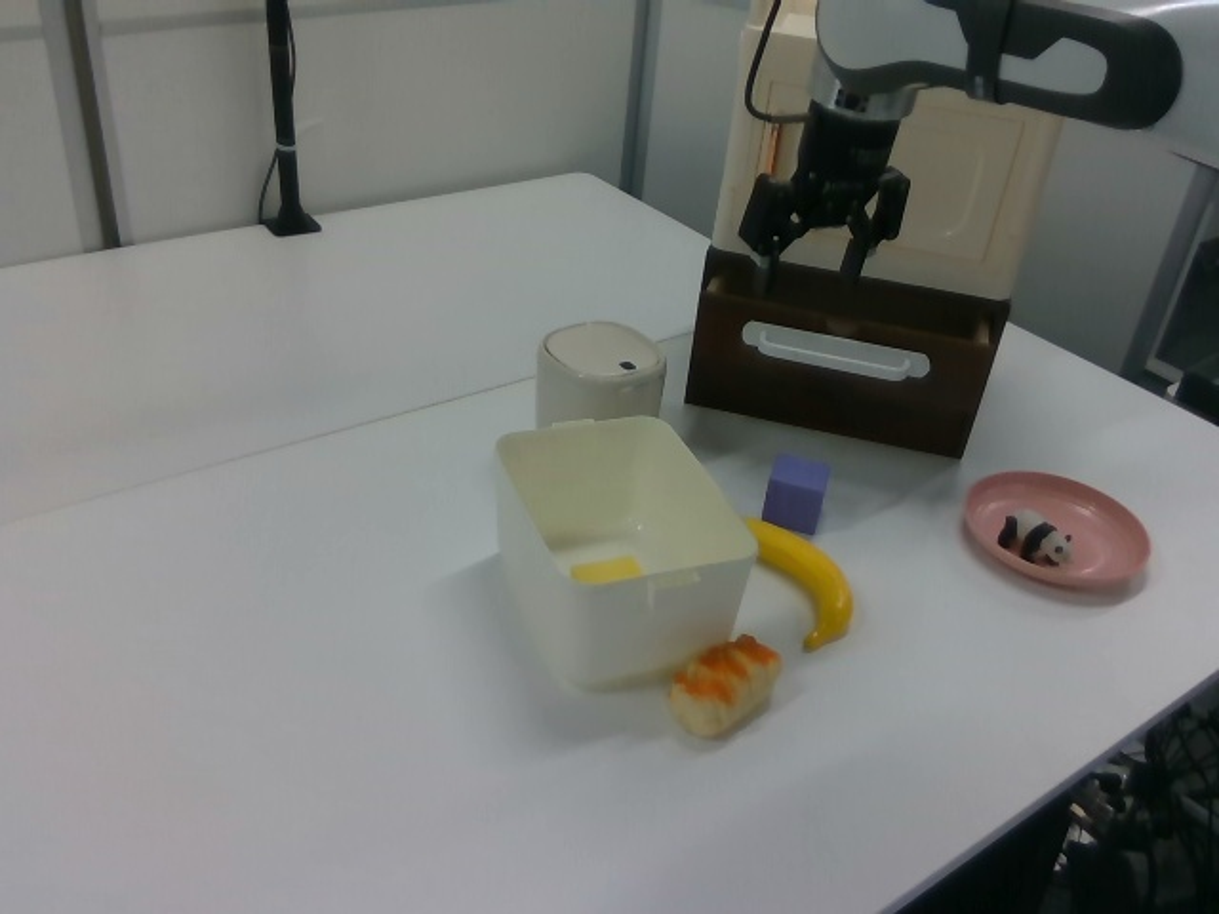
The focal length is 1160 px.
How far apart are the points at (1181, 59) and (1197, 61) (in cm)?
0.8
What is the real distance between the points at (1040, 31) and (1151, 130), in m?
0.085
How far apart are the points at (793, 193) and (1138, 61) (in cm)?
35.7
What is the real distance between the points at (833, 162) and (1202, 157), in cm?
32.4
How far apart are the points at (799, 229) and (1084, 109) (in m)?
0.330
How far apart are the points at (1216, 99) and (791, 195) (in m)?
0.381
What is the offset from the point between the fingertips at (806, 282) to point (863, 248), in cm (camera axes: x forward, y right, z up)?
-1.0, 4.9, 2.9
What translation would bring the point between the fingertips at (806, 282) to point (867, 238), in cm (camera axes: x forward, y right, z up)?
-2.1, 5.0, 3.5
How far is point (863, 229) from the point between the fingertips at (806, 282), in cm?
7.0
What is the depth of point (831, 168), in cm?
94.1
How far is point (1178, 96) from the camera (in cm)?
64.0
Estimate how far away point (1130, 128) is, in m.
0.664
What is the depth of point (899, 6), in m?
0.732
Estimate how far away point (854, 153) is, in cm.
93.0
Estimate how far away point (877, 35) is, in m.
0.746
